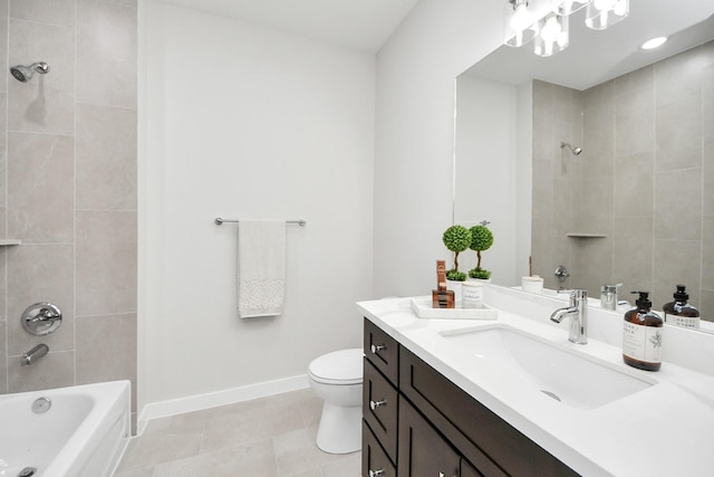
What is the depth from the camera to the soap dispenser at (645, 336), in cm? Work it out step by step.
Edges: (644, 291), (641, 369)
Actual size across the line of sight: about 18.8 cm
Size in the image = sqrt((644 - 641)^2 + (369 - 291)^2) = 78 px
Focal length: about 310 px
Distance = focal length * actual size / size in the image = 310 * 18.8 / 78 = 74.7 cm
